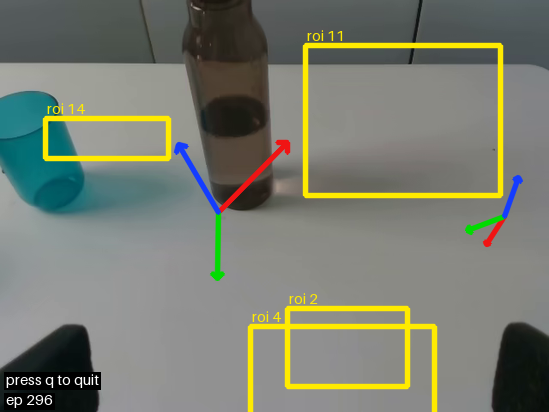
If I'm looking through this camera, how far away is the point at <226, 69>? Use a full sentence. Judging by eye, the point at <226, 69> is 29.1 cm from the camera.
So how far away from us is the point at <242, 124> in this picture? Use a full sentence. Along the camera's viewing axis, the point at <242, 124> is 32.3 cm out.
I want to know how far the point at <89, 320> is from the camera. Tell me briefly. The point at <89, 320> sits 31.5 cm from the camera.
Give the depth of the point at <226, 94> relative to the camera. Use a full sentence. From the viewpoint of this photo, the point at <226, 94> is 30.4 cm away.
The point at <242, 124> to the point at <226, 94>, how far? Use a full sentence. The distance from the point at <242, 124> to the point at <226, 94> is 2.8 cm.
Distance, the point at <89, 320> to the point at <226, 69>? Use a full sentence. As the crow flies, the point at <89, 320> to the point at <226, 69> is 20.5 cm.
